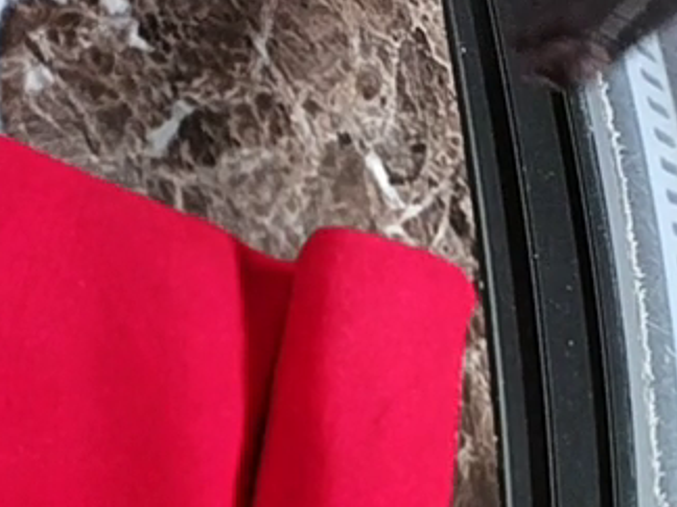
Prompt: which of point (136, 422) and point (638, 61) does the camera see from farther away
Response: point (638, 61)

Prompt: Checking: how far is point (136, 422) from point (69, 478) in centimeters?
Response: 1.1 cm

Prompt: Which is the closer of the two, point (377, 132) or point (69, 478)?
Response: point (69, 478)

